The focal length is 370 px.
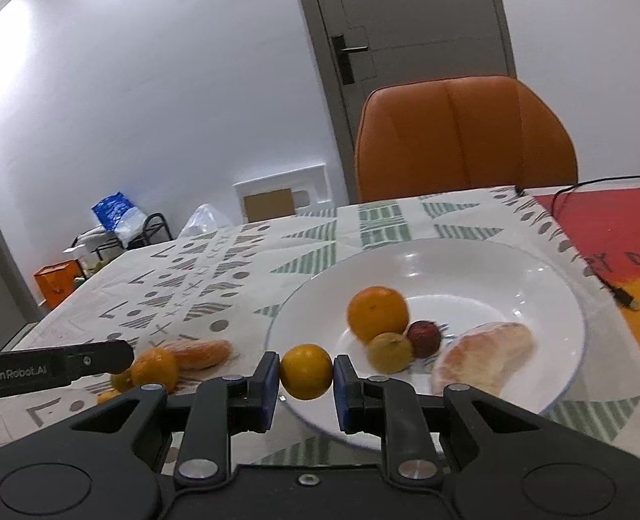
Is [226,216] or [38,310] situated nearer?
[226,216]

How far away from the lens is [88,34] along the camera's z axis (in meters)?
1.484

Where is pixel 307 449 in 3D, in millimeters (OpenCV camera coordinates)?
(-6, 110, 197)

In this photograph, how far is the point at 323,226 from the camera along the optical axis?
1.621 feet

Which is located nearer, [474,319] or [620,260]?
[474,319]

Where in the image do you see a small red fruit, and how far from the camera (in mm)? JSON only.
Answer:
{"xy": [425, 339], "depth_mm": 230}

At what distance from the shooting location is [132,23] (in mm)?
1462

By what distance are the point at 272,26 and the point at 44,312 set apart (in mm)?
2554

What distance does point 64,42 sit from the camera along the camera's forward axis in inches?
59.20

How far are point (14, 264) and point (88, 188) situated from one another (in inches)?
38.87

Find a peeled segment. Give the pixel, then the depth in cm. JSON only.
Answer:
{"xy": [203, 351], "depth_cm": 28.2}

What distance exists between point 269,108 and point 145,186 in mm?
831

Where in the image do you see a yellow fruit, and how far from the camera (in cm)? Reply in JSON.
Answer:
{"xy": [391, 351], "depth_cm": 22.3}

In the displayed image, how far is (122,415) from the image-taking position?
2.89 inches

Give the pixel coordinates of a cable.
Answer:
(622, 296)

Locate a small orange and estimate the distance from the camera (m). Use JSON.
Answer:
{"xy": [307, 371], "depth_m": 0.121}

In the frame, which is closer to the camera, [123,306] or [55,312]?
[123,306]

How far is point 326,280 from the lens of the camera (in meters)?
0.300

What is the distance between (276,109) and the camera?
163.3 cm

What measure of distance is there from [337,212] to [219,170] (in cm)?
143.1

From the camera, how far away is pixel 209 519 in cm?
4.3

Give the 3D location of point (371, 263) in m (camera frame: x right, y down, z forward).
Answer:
(0.043, 0.002, 0.311)
